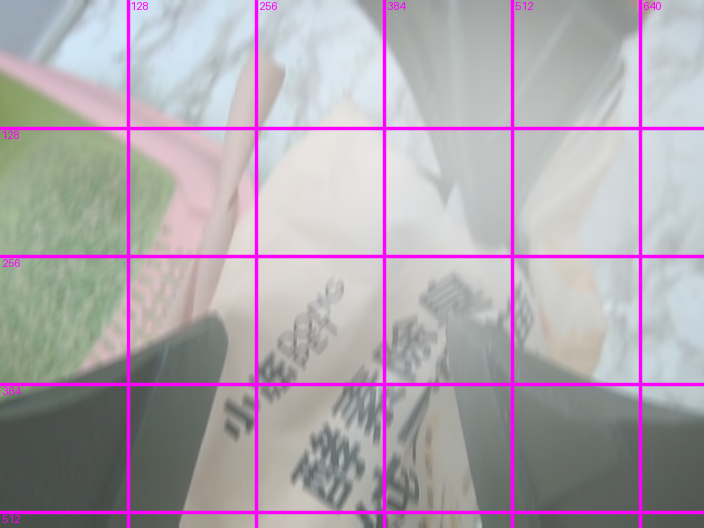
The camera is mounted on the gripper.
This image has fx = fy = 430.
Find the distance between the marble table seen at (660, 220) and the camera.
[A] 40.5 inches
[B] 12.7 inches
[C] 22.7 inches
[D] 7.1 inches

B

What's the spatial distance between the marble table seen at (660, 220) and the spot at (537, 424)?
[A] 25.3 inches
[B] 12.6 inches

B

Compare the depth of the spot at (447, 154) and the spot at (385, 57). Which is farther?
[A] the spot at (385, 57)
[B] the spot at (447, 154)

A

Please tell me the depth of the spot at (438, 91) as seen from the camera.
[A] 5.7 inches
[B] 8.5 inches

A

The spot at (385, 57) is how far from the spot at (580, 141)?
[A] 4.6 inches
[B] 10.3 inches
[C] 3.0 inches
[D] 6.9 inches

B

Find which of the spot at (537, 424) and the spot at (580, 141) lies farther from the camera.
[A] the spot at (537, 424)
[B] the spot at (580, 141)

B

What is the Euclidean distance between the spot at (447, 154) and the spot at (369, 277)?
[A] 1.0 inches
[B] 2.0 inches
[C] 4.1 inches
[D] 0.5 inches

B

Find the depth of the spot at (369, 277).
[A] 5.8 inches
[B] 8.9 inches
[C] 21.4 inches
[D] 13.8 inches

A

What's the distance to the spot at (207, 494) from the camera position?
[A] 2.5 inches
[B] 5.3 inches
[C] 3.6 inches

B

